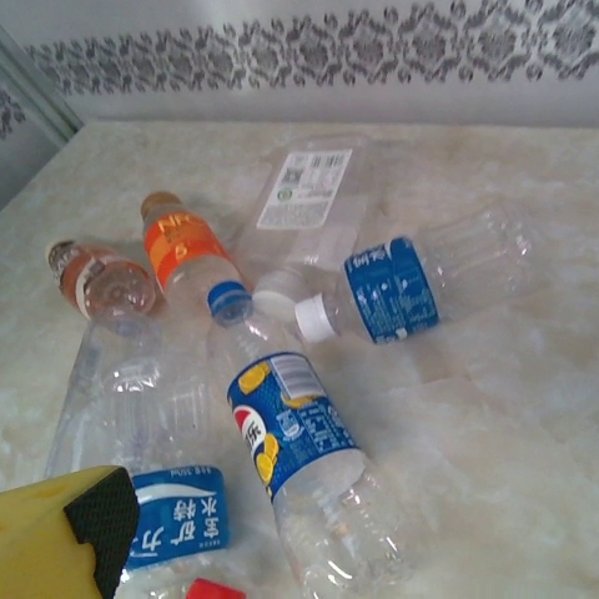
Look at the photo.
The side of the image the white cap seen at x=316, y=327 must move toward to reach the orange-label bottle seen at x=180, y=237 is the left.
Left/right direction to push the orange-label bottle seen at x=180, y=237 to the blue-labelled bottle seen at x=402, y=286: right.
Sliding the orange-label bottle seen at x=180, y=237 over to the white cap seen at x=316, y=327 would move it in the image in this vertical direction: down.
